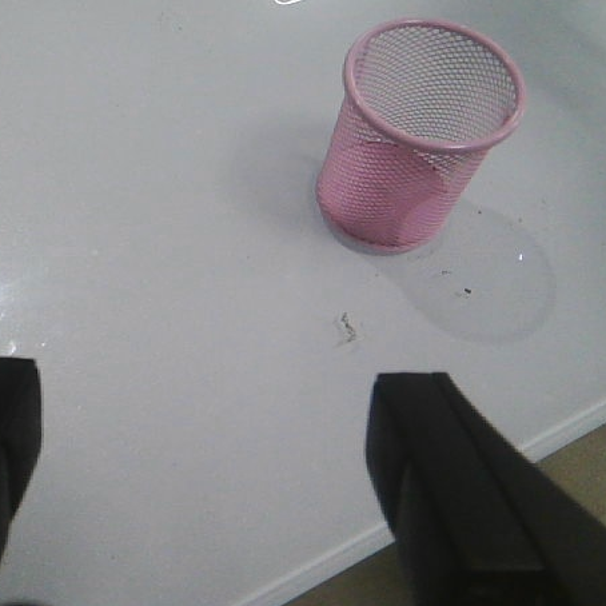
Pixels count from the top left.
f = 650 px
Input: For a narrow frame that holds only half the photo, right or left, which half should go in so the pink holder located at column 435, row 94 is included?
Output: Right
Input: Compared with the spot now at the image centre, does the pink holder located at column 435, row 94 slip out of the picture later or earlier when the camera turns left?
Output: Earlier
